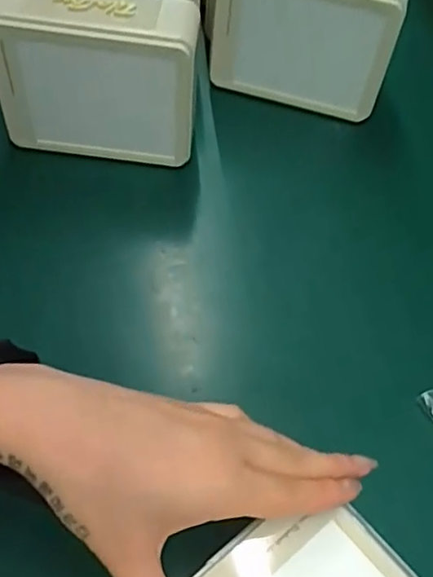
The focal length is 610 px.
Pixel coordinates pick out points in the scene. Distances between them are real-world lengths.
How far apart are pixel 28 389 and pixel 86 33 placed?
10.26 inches

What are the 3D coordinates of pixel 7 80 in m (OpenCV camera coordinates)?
(-0.145, -0.141, 0.438)

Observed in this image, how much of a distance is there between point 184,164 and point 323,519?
290 millimetres

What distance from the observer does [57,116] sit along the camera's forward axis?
45.5 cm

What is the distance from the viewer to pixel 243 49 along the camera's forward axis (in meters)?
0.497

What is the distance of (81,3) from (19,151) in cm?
12.4

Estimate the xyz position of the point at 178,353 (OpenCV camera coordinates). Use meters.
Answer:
(-0.025, 0.045, 0.399)

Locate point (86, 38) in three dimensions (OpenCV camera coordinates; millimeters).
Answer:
(-83, -156, 407)

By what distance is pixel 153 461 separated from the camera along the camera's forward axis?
230mm

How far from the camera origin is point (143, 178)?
0.489 m

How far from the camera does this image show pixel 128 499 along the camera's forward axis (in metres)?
0.228

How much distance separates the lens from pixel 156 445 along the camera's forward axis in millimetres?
233

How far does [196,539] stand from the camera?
0.273 metres

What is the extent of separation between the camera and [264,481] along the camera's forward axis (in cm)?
25.8

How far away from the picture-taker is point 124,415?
237mm

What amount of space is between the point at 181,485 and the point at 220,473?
0.059 feet

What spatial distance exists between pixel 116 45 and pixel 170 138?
0.240ft
